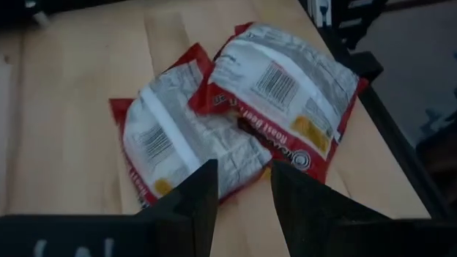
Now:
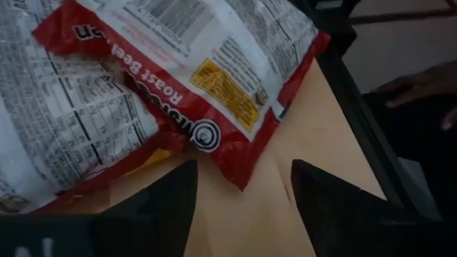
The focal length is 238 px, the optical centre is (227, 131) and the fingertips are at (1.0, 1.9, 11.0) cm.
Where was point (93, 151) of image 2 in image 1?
[238, 174]
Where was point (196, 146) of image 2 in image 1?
[295, 166]
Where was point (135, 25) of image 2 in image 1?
[257, 98]
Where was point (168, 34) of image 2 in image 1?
[276, 101]
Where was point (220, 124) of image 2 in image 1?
[309, 152]
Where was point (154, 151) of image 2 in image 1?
[265, 170]
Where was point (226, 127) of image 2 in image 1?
[312, 153]
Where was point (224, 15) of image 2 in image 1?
[305, 84]
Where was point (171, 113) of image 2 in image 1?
[281, 148]
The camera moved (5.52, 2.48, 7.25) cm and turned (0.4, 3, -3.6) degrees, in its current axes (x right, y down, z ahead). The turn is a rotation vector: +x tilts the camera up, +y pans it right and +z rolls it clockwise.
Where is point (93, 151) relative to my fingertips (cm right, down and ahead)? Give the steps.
Match in image 1: (238, 174)
Lens distortion: small
Corrected for the turn = (238, 174) rotated by (-0.4, -3, 3.6) degrees = (223, 176)
Shift in x = 223 - 93 = 130 px
Pixels from centre = 223 - 227 = -4 px
Depth = (focal length * move right - pixels from centre * move ahead) / shift = (238 * 5.52 - (-4) * 7.25) / 130 = (1313.76 - (-29)) / 130 = 1342.76 / 130 = 10.3 cm
Right of the camera = (x - centre x) * depth / focal length = (93 - 227) * 10.3 / 238 = -5.8 cm
Down from the camera = (y - centre y) * depth / focal length = (151 - 131) * 10.3 / 238 = 0.9 cm
From the fingertips = (right, down, depth) - fingertips = (-5.8, 0.9, 10.3) - (1.0, 1.9, 11.0) = (-6.8, -1.0, -0.7) cm
Between the fingers? no
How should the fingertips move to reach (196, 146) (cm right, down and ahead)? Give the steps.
Match in image 1: (295, 166)
Lens distortion: small
Corrected for the turn = (295, 166) rotated by (-0.4, -3, 3.6) degrees = (279, 171)
Shift in x = 279 - 196 = 83 px
Pixels from centre = 279 - 227 = 52 px
Depth = (focal length * move right - pixels from centre * move ahead) / shift = (238 * 5.52 - 52 * 7.25) / 83 = (1313.76 - 377) / 83 = 936.76 / 83 = 11.3 cm
Right of the camera = (x - centre x) * depth / focal length = (196 - 227) * 11.3 / 238 = -1.5 cm
Down from the camera = (y - centre y) * depth / focal length = (146 - 131) * 11.3 / 238 = 0.7 cm
From the fingertips = (right, down, depth) - fingertips = (-1.5, 0.7, 11.3) - (1.0, 1.9, 11.0) = (-2.5, -1.2, 0.3) cm
Between the fingers? maybe
